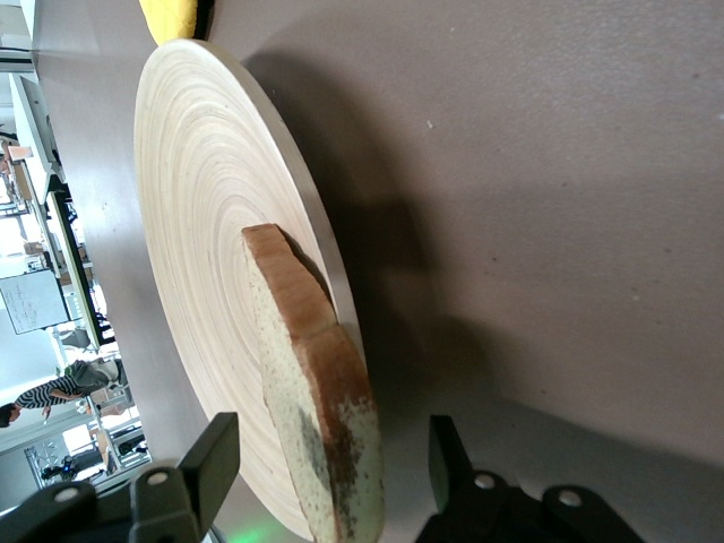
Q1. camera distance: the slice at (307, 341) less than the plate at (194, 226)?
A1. Yes.

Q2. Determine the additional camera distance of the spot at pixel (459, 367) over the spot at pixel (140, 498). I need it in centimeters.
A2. Approx. 7.3 centimeters.

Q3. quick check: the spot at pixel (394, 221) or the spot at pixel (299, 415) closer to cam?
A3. The spot at pixel (299, 415).

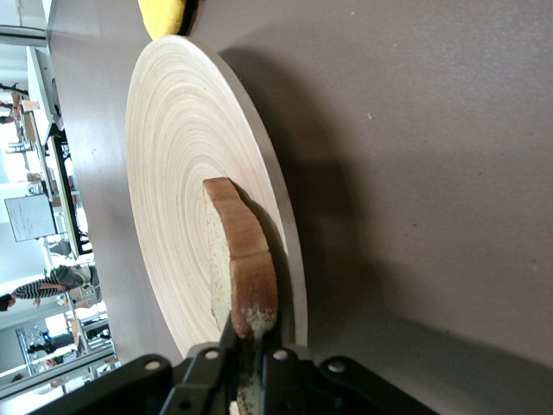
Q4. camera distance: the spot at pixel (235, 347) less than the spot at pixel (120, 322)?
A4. Yes.

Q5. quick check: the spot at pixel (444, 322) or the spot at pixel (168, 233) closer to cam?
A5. The spot at pixel (444, 322).

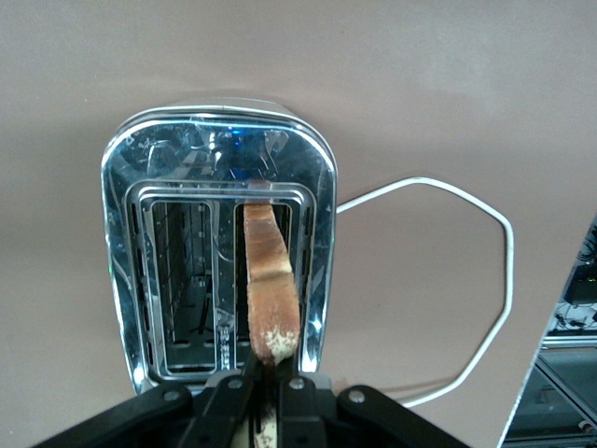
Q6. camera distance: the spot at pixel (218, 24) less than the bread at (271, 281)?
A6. No.

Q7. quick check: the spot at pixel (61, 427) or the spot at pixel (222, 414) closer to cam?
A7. The spot at pixel (222, 414).

